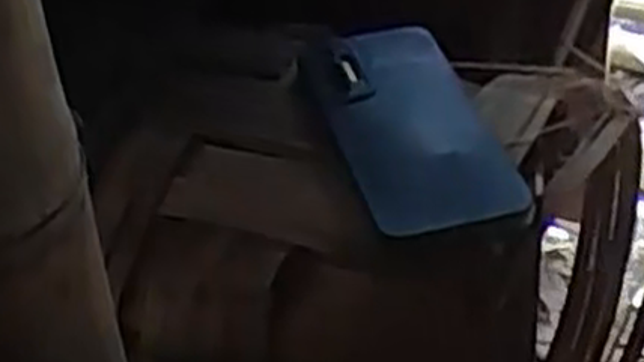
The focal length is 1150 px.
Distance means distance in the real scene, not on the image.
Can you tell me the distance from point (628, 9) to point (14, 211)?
8.723 ft

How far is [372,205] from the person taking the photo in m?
0.549

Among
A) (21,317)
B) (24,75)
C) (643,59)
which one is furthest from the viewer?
(643,59)

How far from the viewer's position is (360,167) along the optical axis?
57.0 cm

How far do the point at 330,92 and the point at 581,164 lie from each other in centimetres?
13.9

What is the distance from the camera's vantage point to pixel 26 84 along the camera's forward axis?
12.25 inches

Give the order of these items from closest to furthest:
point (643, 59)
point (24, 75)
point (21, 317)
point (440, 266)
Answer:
point (24, 75), point (21, 317), point (440, 266), point (643, 59)

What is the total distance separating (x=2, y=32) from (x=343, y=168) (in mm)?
296

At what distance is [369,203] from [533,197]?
0.081 meters

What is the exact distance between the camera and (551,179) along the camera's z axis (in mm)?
612

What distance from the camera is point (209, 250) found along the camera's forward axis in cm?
55.8

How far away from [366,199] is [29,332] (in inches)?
9.07

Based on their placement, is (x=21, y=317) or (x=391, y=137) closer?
(x=21, y=317)

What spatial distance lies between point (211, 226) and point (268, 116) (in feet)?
0.262

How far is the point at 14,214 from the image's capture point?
0.331m

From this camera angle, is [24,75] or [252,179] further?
[252,179]

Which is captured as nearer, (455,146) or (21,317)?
(21,317)

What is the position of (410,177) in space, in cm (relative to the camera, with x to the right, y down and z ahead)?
(4.3, -0.1, 56.1)

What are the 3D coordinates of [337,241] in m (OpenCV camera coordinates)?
(0.008, 0.029, 0.552)

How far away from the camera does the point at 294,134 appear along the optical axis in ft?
1.979

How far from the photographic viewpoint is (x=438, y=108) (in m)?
0.606

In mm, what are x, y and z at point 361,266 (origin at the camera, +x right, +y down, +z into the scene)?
(19, 41, 549)

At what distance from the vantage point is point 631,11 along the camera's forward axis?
2826 mm
